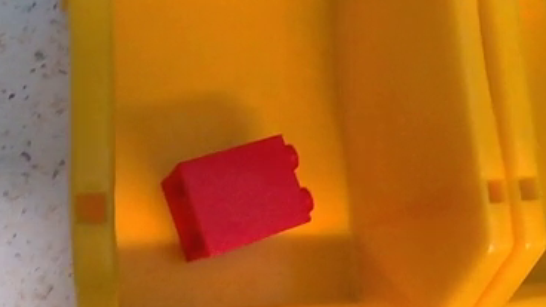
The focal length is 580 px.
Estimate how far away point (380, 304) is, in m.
0.206
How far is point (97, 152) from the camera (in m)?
0.135
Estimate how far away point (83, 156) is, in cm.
13.5
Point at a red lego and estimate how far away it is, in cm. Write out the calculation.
Location: (239, 196)
Opposite edges: (172, 218), (295, 176)
Apparent size = √((295 - 172)² + (218 - 176)²) = 130 px
Actual size ≈ 4.5 cm
Distance = focal length × actual size / apparent size = 580 × 4.5 / 130 = 20.1 cm
